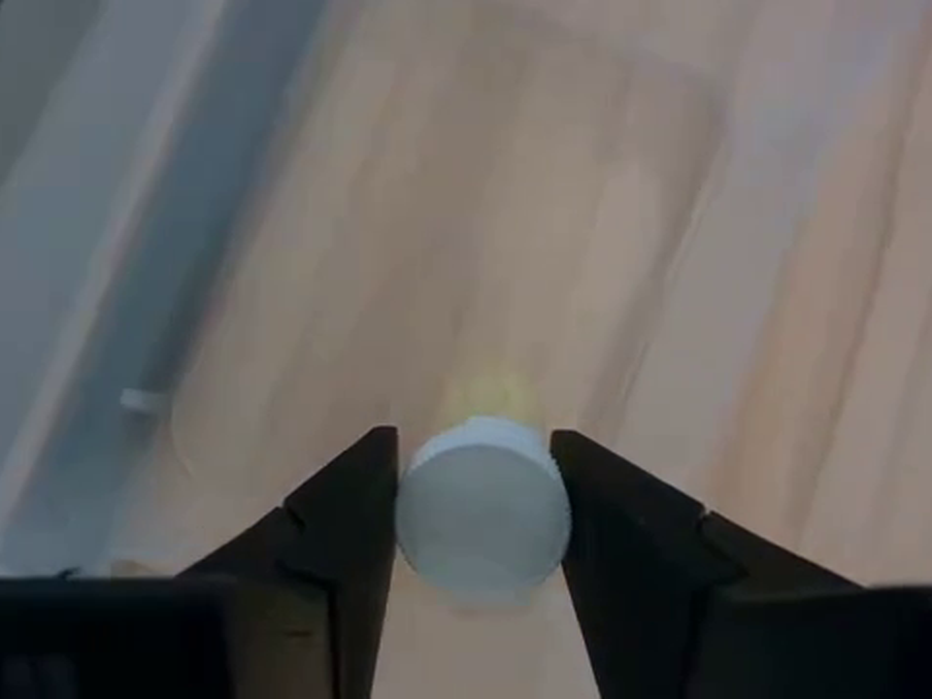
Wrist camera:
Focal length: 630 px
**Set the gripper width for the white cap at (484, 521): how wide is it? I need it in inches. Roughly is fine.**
1 in

